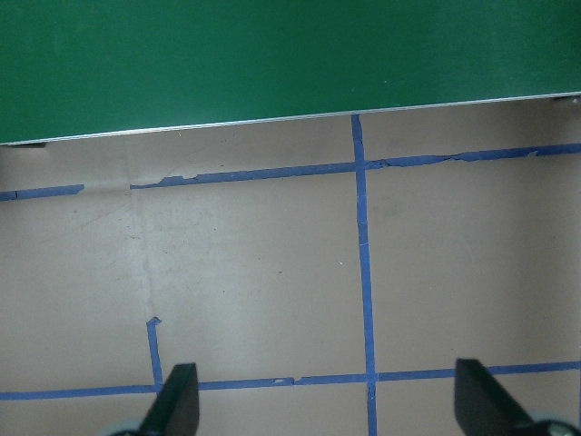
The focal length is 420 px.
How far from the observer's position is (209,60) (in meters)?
0.371

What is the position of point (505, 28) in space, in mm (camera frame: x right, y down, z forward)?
(181, -162, 358)

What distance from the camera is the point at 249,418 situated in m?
0.497

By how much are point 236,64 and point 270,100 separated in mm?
44

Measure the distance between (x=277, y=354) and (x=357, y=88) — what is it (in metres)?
0.304

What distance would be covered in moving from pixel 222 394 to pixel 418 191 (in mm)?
324

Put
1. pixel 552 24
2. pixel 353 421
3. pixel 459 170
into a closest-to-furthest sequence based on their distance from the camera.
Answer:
1. pixel 552 24
2. pixel 459 170
3. pixel 353 421

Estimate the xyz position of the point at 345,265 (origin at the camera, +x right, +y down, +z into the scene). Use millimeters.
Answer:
(57, 54, 465)

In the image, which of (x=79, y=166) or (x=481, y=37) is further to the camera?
(x=79, y=166)

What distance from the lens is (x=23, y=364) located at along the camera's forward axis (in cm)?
49.9

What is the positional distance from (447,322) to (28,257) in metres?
0.481

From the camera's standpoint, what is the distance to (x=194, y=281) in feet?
1.559

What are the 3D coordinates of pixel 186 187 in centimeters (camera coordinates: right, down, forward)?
(-11.8, -3.3, 46.0)

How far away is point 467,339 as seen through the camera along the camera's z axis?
472 millimetres

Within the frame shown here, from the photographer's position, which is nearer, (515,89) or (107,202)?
(515,89)

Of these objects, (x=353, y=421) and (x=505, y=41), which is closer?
(x=505, y=41)

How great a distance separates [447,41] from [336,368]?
0.357 m

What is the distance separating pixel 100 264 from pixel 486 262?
1.413 feet

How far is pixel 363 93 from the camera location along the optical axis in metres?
0.367

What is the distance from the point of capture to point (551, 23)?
1.169 feet

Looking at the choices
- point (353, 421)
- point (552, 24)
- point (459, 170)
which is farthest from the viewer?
point (353, 421)

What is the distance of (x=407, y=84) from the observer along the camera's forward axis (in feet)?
1.199

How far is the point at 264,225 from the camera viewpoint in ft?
1.518
